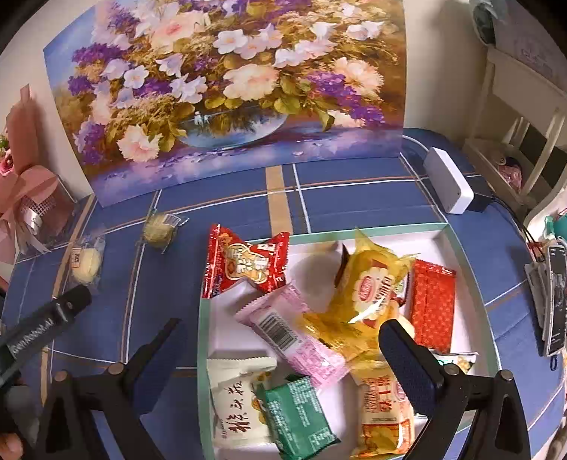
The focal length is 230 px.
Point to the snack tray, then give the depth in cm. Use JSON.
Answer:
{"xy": [458, 257], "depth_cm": 21.6}

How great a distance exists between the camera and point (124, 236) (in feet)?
1.028

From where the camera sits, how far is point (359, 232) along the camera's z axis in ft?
0.664

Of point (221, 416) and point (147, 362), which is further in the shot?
point (221, 416)

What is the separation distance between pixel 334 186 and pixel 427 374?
11.55 inches

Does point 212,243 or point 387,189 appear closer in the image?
point 212,243

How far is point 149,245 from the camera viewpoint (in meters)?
0.295

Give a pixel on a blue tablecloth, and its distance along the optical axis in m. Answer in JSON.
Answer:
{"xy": [352, 191], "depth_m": 0.318}

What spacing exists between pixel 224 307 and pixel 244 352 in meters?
0.053

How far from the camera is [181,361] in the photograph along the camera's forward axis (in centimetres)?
19.5

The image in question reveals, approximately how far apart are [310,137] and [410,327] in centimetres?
29.5

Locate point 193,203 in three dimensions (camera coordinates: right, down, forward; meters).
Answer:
(-0.139, -0.043, 0.335)

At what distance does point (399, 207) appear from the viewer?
294mm

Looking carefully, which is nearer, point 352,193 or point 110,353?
point 110,353

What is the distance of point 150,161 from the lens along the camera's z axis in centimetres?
33.1

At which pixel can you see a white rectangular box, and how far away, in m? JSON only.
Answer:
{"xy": [448, 180], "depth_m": 0.274}

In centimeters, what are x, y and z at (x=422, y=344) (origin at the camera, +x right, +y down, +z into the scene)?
(13.5, 10.6, 17.0)

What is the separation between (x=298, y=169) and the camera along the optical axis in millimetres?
357

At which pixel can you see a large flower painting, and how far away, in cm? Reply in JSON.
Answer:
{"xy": [225, 83], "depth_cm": 27.0}

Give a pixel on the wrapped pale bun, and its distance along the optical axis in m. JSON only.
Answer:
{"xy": [87, 266], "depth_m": 0.244}

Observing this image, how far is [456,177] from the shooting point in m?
0.261

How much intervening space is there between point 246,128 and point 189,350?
30.6cm
